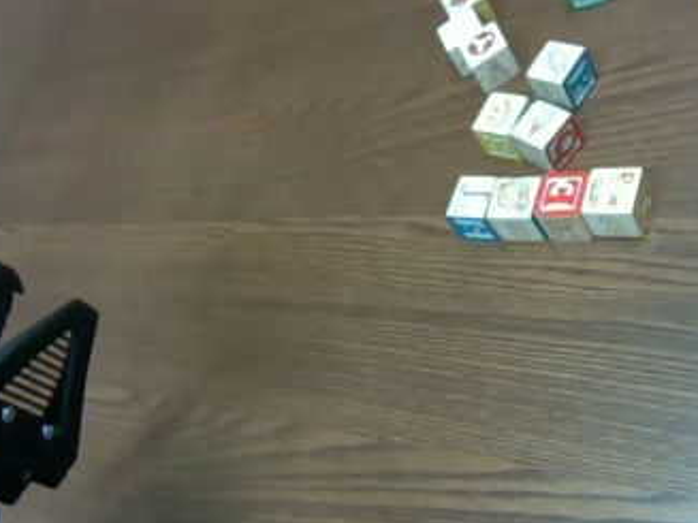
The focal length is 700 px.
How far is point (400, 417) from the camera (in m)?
0.441
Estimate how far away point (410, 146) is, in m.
0.531
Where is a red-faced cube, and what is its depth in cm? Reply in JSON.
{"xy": [562, 182], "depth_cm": 41.2}
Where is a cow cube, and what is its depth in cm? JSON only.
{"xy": [620, 191], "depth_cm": 39.1}
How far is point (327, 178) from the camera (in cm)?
56.4
